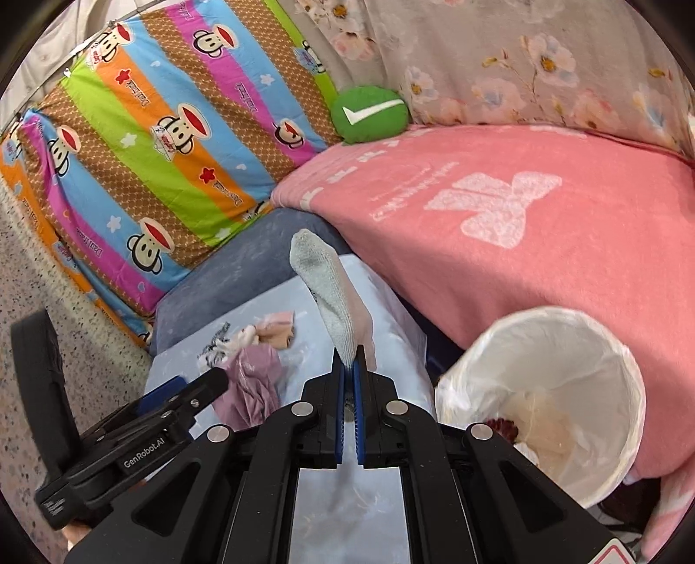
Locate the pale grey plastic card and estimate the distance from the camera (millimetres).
There isn't a pale grey plastic card in this view.
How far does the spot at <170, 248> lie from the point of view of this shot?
881 mm or so.
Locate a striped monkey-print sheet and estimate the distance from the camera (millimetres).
<174, 130>, 697 mm
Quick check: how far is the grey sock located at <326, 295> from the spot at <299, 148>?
roughly 1138 mm
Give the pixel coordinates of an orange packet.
I don't see any orange packet in this image.
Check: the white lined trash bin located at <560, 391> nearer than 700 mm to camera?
Yes.
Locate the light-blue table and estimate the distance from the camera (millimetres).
<391, 321>, 404 mm
